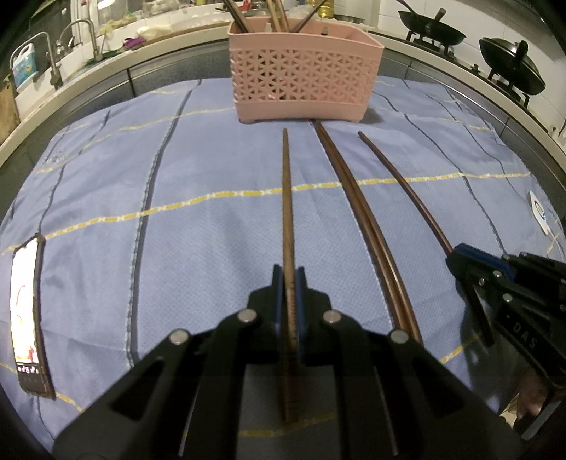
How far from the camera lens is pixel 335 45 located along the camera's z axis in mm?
154

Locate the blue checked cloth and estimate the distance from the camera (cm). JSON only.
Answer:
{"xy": [198, 226], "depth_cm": 14.0}

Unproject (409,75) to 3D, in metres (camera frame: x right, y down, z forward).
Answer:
(0.413, -0.498, 0.518)

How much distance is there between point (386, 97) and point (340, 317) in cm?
39.3

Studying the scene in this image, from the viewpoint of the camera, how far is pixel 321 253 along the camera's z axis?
13.7 cm

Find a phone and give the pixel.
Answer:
[27, 318]

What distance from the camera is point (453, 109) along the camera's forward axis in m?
0.34

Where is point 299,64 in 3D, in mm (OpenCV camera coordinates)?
(12, -156, 172)

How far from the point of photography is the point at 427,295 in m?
0.12

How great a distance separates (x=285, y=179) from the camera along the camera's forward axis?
0.553 ft

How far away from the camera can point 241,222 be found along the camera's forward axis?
0.476ft

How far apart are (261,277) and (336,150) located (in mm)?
138

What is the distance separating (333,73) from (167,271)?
0.755 feet

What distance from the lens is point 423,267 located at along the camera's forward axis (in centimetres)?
13.5

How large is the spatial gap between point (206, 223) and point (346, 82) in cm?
19.9

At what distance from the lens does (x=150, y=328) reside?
0.322 ft

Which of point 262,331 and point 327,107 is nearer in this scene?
point 262,331

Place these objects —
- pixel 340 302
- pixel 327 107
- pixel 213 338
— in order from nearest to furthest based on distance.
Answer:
pixel 213 338
pixel 340 302
pixel 327 107

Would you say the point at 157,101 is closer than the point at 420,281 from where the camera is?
No
